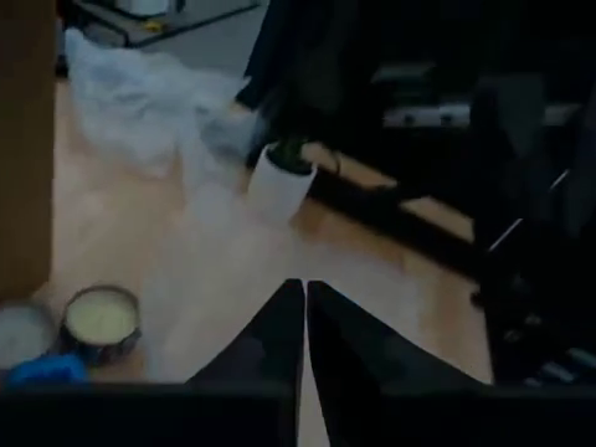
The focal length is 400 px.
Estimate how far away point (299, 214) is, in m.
0.568
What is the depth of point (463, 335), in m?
0.497
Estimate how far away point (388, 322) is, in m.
0.471
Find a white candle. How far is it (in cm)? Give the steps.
Location: (101, 322)
Edge pixels: (65, 317), (137, 317)
Apparent size = 137 - 65 = 72 px
True size ≈ 5.4 cm
Distance from the camera = focal length · true size / apparent size = 400 · 5.4 / 72 = 30.0 cm
